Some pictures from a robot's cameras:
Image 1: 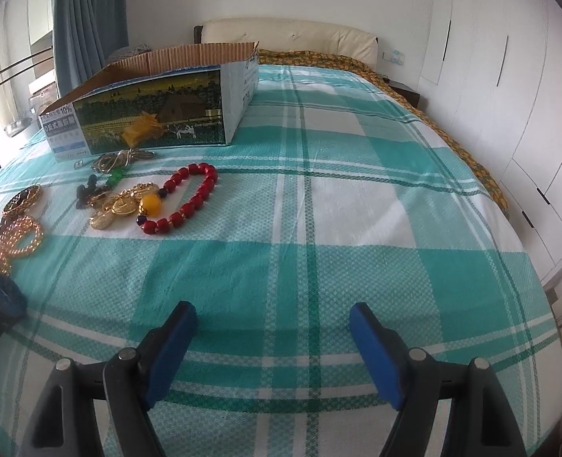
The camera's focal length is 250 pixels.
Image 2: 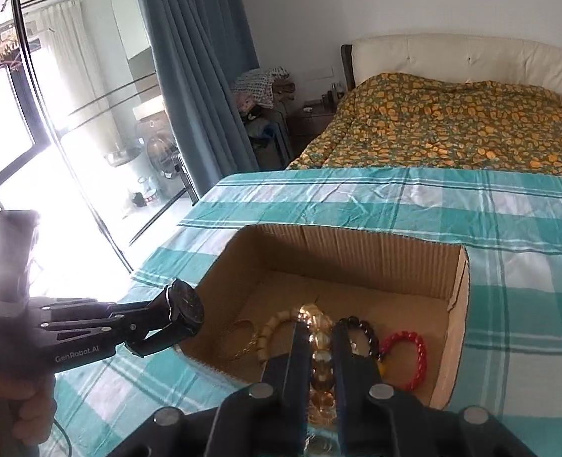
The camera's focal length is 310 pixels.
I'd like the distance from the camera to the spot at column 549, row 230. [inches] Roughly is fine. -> About 14 in
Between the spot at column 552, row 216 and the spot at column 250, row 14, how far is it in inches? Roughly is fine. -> About 107 in
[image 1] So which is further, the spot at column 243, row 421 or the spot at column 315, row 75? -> The spot at column 315, row 75
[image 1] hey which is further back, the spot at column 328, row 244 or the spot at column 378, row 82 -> The spot at column 378, row 82
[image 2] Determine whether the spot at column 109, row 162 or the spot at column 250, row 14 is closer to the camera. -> The spot at column 250, row 14
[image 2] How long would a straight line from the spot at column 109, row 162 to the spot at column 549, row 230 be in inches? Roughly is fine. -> About 129 in
